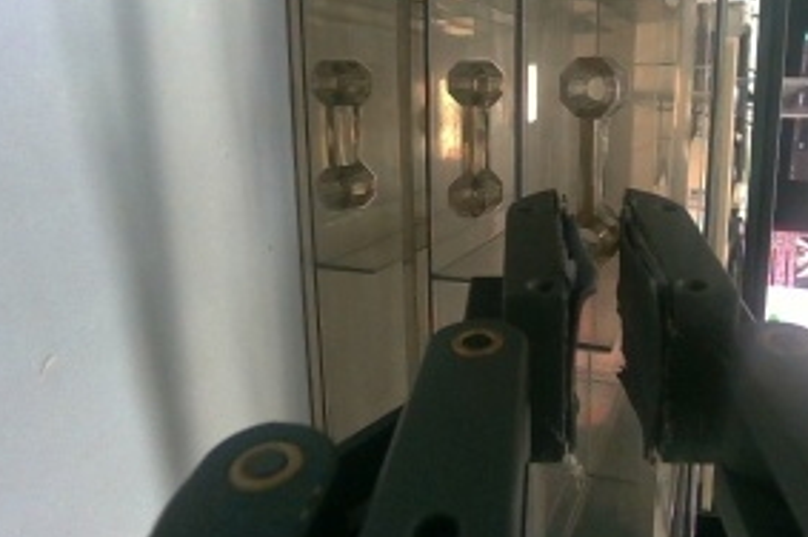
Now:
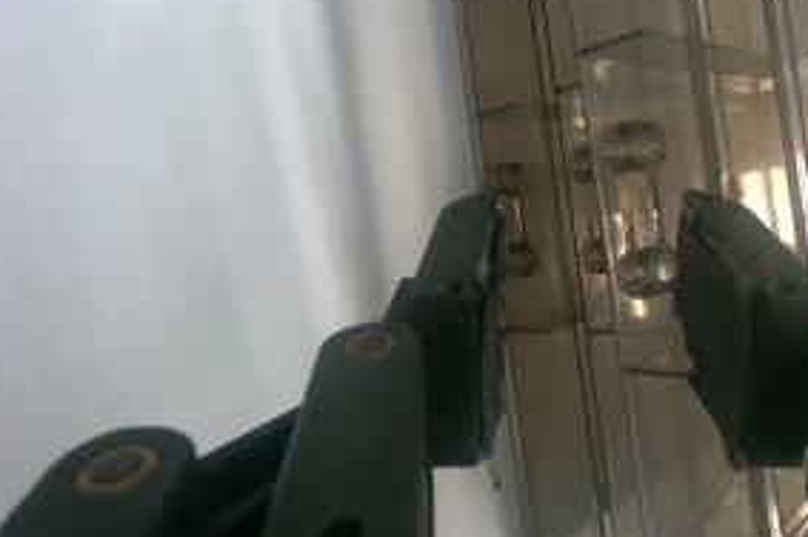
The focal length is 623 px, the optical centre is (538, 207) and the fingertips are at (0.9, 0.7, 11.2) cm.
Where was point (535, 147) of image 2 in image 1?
[388, 46]
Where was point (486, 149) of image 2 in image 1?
[308, 36]
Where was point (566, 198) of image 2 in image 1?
[422, 114]
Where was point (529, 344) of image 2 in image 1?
[349, 282]
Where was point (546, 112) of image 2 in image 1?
[409, 6]
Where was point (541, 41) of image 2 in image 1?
out of view
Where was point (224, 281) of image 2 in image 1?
out of view
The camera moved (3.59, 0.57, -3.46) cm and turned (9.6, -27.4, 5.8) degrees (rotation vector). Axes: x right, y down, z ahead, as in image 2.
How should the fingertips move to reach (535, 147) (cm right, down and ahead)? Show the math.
Same point in image 1: (388, 46)
Lens distortion: small
Without the rotation = (388, 46) rotated by (-9.6, 27.4, -5.8) degrees = (682, 156)
Shift in x = 682 - 535 = 147 px
Pixels from centre = 682 - 538 = 144 px
Depth = (focal length · move right - pixels from centre · move ahead) / shift = (623 · 3.59 - 144 · (-3.46)) / 147 = (2236.57 - (-498.24)) / 147 = 2734.81 / 147 = 18.6 cm
Right of the camera = (x - centre x) · depth / focal length = (535 - 538) · 18.6 / 623 = -0.1 cm
Down from the camera = (y - centre y) · depth / focal length = (147 - 207) · 18.6 / 623 = -1.8 cm
Offset = (right, down, depth) - fingertips = (-0.1, -1.8, 18.6) - (0.9, 0.7, 11.2) = (-1.0, -2.5, 7.4) cm
Would closing now pinch that exact spot? no
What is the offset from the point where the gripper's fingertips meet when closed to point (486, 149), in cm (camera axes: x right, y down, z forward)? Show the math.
Same point in image 1: (308, 36)
Lens distortion: small
Without the rotation = (308, 36) rotated by (-9.6, 27.4, -5.8) degrees = (609, 160)
Shift in x = 609 - 486 = 123 px
Pixels from centre = 609 - 538 = 71 px
Depth = (focal length · move right - pixels from centre · move ahead) / shift = (623 · 3.59 - 71 · (-3.46)) / 123 = (2236.57 - (-245.66)) / 123 = 2482.23 / 123 = 20.2 cm
Right of the camera = (x - centre x) · depth / focal length = (486 - 538) · 20.2 / 623 = -1.7 cm
Down from the camera = (y - centre y) · depth / focal length = (149 - 207) · 20.2 / 623 = -1.9 cm
Offset = (right, down, depth) - fingertips = (-1.7, -1.9, 20.2) - (0.9, 0.7, 11.2) = (-2.6, -2.6, 9.0) cm
Would closing now pinch that exact spot? no
